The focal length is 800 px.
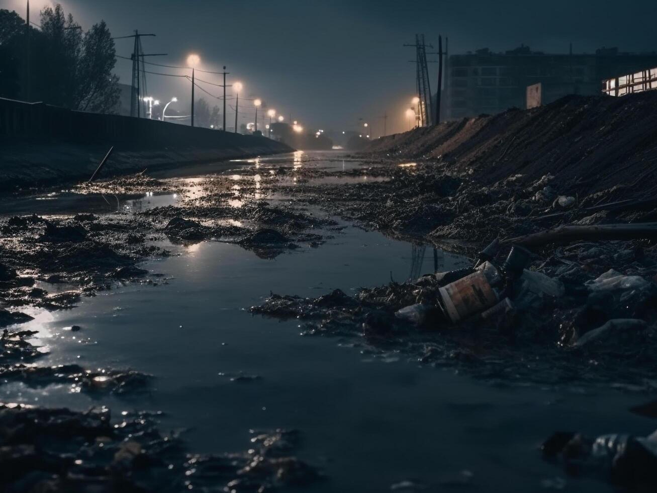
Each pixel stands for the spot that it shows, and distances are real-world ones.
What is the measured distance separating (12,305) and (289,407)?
2.79 m

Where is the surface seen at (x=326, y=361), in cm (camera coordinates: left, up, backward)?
(1, -63, -435)

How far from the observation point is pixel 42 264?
7161 mm

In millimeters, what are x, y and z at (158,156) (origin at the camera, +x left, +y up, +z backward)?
(7589, 4019, -35270)

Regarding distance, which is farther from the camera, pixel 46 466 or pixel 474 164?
pixel 474 164

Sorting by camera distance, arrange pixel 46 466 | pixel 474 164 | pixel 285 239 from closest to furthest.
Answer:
1. pixel 46 466
2. pixel 285 239
3. pixel 474 164

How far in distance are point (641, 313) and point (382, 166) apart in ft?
93.4

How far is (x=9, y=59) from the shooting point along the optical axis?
4560 cm

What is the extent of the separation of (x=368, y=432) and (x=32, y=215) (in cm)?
921

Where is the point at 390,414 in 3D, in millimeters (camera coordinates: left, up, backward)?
(-273, -737, -3503)

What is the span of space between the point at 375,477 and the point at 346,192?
14705mm

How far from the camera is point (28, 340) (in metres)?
4.60

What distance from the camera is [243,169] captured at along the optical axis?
31.4m

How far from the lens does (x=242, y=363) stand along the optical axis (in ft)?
14.0

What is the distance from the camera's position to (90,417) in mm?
3297

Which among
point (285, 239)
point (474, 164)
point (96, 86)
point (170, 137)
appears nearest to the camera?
point (285, 239)

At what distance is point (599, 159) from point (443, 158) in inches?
904

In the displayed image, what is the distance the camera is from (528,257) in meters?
5.41

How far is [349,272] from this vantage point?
7108 millimetres

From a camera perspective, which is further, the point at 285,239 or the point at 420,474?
the point at 285,239

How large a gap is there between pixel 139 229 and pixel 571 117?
13239mm

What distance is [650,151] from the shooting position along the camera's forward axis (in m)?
12.0
